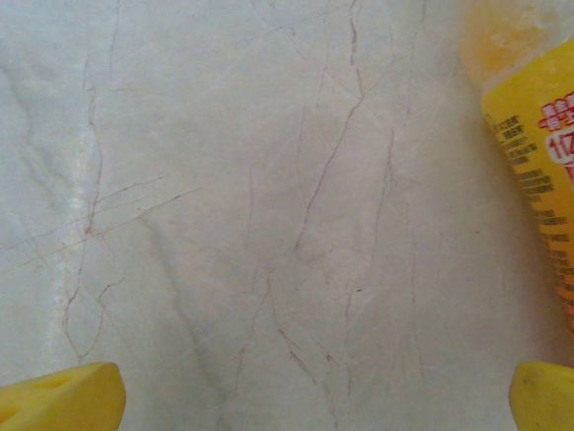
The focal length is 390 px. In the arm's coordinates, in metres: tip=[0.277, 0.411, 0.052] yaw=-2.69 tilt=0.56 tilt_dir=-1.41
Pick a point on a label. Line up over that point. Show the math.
Label: pixel (559, 117)
Spot straight below the gripper: (297, 352)
Gap right in the image ≈ 0.064 m
Gap up in the image ≈ 0.067 m
Image right, in the arm's axes = (cos(yaw), sin(yaw)) = (cos(-2.69), sin(-2.69)) = (-0.900, -0.436)
Image up, in the arm's axes = (-sin(yaw), cos(yaw)) = (0.436, -0.900)
Move = gap right * image right + gap up * image up = 0.064 * (-0.900, -0.436) + 0.067 * (0.436, -0.900) = (-0.028, -0.088) m
Target = tip + move = (0.277, 0.411) + (-0.028, -0.088) = (0.249, 0.323) m
Distance to move = sqrt((-0.028)^2 + (-0.088)^2) = 0.092 m
Already lined up (within 0.02 m)? 0.092 >= 0.02, so no
